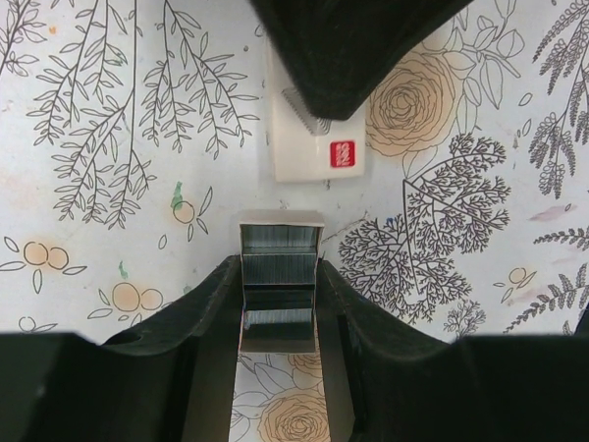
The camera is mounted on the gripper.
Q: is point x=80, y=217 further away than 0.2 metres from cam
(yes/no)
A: No.
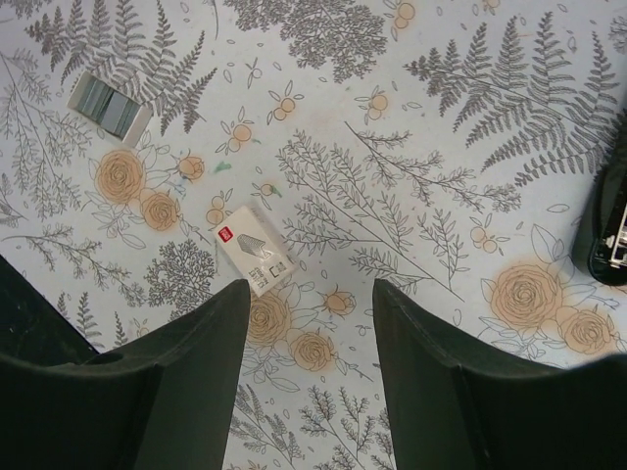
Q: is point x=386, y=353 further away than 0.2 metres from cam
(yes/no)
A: No.
